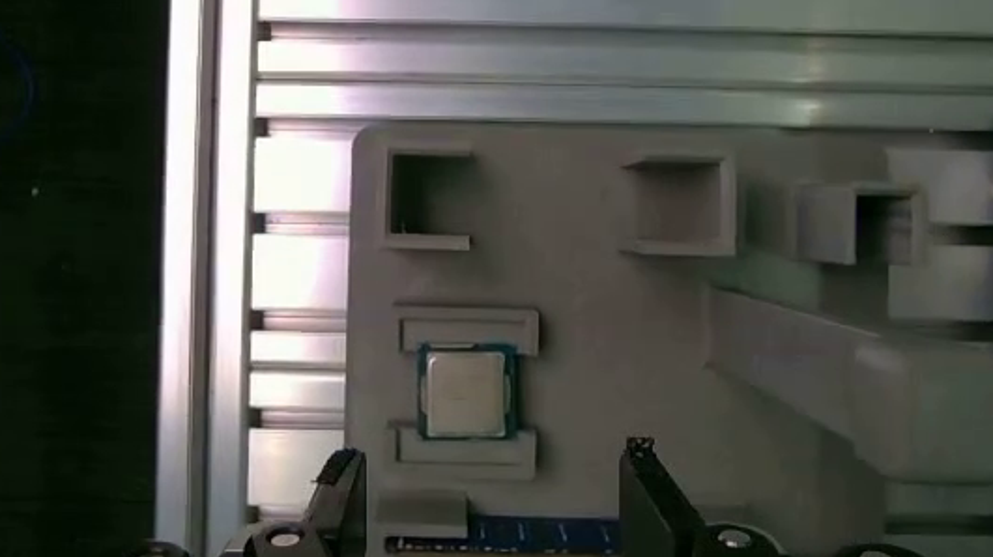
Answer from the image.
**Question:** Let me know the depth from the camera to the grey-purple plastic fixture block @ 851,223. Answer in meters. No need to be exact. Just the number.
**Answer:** 0.26

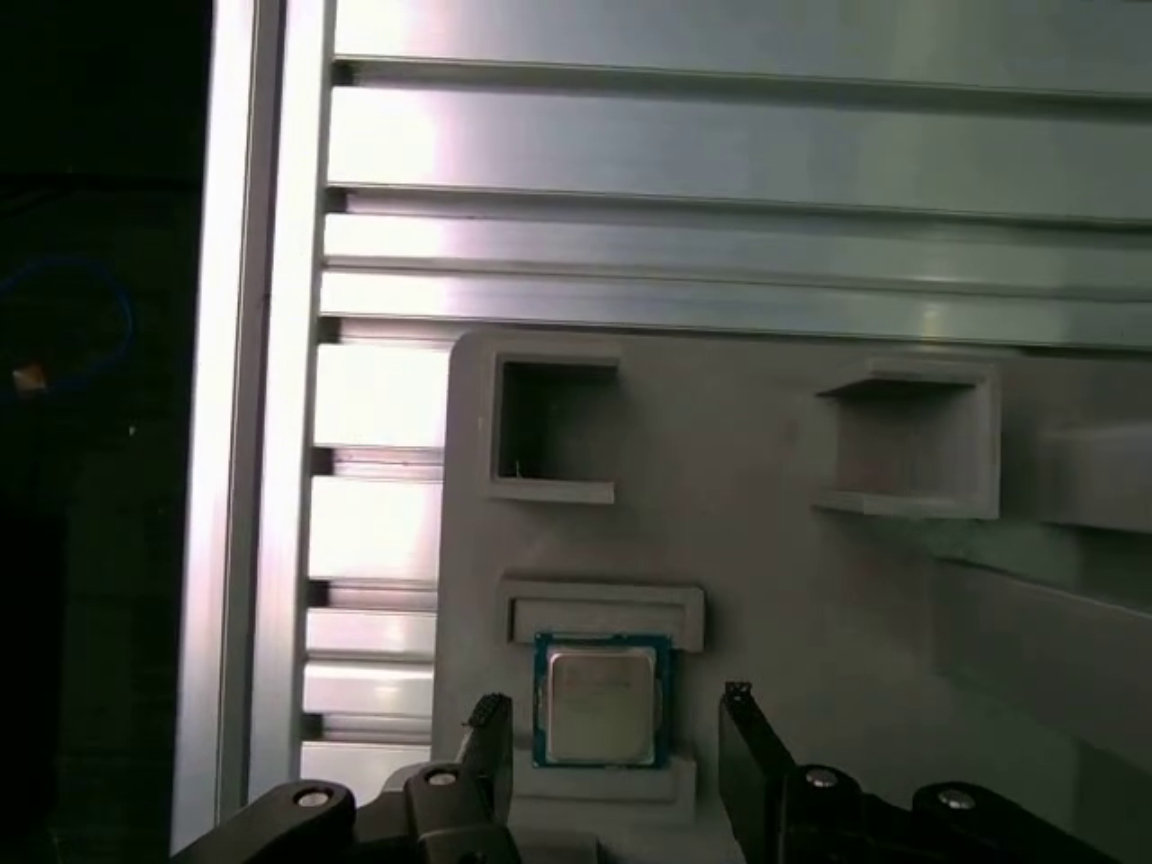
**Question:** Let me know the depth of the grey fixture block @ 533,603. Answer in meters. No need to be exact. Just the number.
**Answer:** 0.20

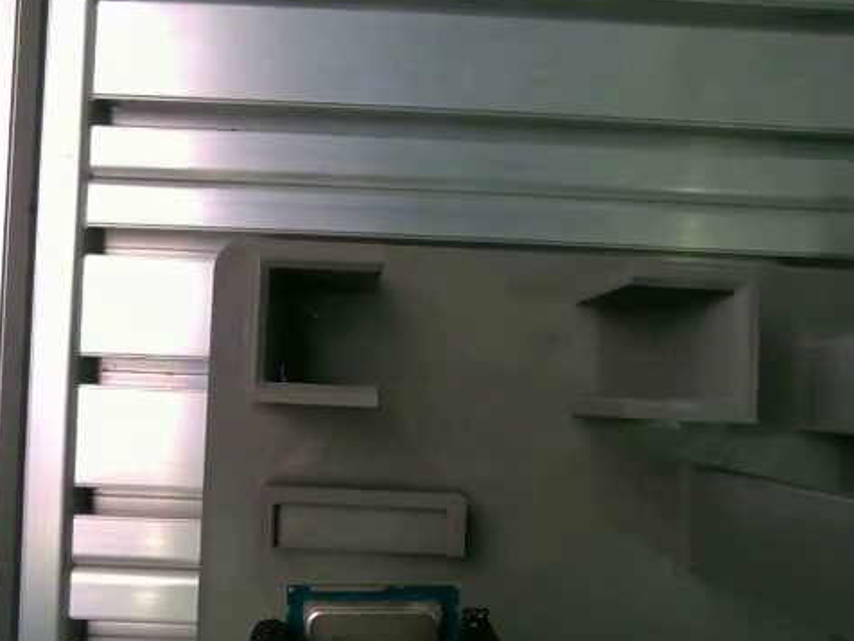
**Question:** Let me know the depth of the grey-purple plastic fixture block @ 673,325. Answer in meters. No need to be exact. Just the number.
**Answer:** 0.20

